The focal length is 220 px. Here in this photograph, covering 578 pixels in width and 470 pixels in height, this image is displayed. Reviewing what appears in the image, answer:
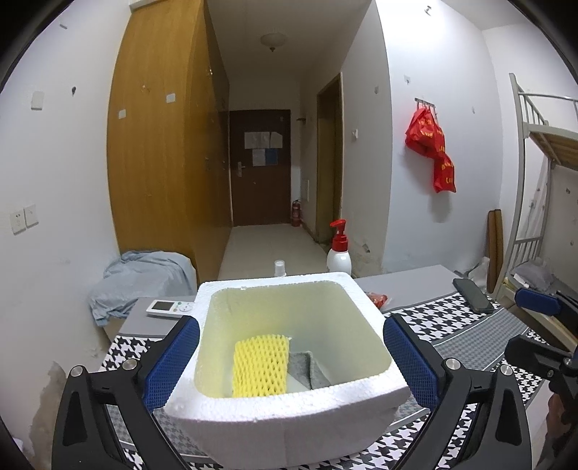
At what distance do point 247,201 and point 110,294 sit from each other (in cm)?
309.1

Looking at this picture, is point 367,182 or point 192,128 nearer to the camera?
point 192,128

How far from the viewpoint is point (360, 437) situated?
14.3 cm

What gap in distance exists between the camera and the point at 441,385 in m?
0.055

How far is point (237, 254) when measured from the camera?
2714mm

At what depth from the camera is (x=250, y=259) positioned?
258.3 centimetres

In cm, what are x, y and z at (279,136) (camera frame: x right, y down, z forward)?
(-18.7, -196.3, 342.0)

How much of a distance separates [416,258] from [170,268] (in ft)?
5.581

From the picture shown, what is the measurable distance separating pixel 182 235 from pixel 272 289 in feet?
4.069

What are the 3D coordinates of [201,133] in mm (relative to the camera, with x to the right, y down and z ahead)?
(-712, -948, 1497)

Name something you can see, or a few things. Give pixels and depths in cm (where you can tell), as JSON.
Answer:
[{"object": "white foam box", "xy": [289, 409], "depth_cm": 10.6}, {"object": "yellow foam net", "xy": [261, 365]}, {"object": "folded grey cloth", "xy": [310, 367], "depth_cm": 23.5}, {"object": "white remote", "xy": [170, 307], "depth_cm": 42.8}]

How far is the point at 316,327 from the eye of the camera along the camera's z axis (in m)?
0.274

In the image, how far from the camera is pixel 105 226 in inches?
41.43

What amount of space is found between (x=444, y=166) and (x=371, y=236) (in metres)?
0.774

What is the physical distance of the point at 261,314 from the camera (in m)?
0.257

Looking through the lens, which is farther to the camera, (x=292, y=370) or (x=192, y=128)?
(x=192, y=128)

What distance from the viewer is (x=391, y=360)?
0.138m
